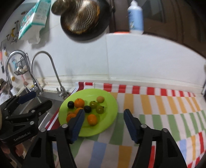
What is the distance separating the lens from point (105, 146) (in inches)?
6.78

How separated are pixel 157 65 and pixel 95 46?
0.285 meters

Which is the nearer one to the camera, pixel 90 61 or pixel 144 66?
pixel 144 66

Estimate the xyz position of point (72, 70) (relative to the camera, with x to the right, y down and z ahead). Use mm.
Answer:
(-173, -99, 395)

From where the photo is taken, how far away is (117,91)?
1.178 ft

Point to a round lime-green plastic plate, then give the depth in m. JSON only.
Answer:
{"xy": [110, 116], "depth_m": 0.238}

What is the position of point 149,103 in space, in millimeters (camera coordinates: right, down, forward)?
(183, 59, 278)

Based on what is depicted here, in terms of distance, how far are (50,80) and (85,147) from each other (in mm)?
491

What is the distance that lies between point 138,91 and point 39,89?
2.048ft

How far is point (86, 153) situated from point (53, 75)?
489mm

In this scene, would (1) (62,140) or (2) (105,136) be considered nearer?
(1) (62,140)

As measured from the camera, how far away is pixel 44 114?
29.1 centimetres

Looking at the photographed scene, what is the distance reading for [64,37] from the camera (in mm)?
286

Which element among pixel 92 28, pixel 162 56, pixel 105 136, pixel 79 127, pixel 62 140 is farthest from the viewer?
pixel 162 56

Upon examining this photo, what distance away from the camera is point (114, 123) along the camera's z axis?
0.231 m

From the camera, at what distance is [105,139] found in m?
0.192

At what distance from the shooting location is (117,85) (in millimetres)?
363

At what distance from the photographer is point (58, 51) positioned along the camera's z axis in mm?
337

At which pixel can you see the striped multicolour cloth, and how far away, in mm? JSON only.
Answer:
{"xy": [160, 103], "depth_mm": 266}
